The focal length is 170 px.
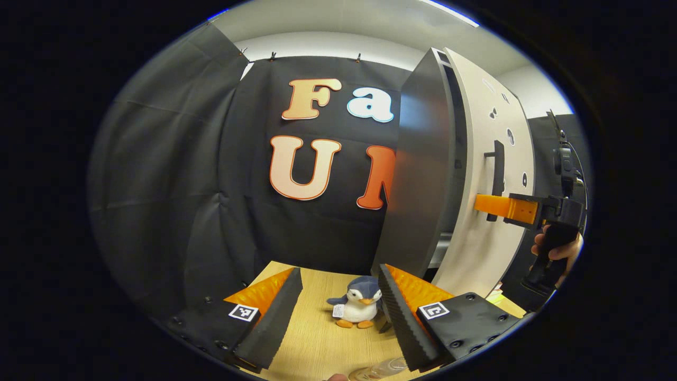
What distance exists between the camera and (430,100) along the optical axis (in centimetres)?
31.5

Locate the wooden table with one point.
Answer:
(317,344)

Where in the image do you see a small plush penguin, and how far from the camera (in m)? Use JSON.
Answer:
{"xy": [359, 308], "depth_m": 0.374}

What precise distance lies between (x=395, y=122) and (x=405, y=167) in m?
0.408

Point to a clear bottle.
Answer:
(382, 369)

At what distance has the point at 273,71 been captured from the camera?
0.676 m

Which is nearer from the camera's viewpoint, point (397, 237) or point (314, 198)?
point (397, 237)

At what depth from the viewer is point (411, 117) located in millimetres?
454

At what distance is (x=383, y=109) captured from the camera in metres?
0.738

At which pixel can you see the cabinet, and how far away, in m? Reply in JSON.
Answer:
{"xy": [418, 174], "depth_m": 0.386}

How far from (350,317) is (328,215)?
1.581 ft

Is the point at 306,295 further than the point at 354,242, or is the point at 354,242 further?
the point at 354,242

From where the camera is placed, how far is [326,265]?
2.522 feet

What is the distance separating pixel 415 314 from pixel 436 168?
307 mm

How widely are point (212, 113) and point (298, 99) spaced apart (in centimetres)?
43.5

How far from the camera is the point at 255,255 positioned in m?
0.799

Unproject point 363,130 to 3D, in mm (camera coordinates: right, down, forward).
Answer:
(98, -322, 729)

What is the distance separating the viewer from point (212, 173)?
60.0 centimetres

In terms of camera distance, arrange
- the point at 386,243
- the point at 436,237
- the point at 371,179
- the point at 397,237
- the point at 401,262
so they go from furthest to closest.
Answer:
the point at 371,179 → the point at 386,243 → the point at 397,237 → the point at 401,262 → the point at 436,237

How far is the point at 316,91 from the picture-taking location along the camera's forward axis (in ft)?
2.349

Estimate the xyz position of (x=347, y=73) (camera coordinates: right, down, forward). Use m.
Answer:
(0.032, -0.753, 0.721)
